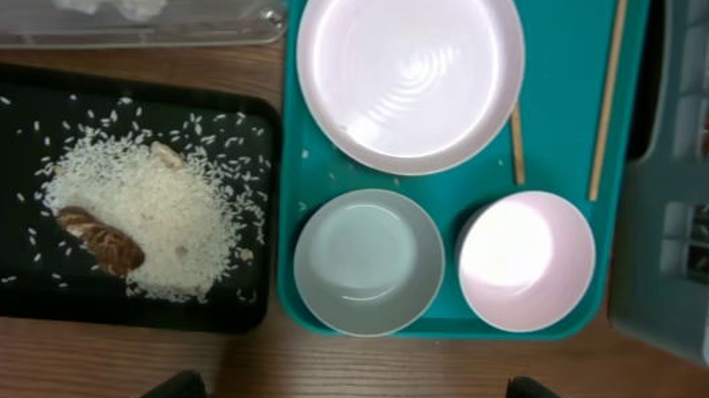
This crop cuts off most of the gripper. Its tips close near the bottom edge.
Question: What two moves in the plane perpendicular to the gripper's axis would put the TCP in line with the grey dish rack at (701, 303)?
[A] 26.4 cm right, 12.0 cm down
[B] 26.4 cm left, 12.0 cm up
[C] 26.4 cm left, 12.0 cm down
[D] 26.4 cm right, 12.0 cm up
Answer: [A] 26.4 cm right, 12.0 cm down

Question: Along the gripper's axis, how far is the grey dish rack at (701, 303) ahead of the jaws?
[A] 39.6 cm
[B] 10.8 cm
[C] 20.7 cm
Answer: [C] 20.7 cm

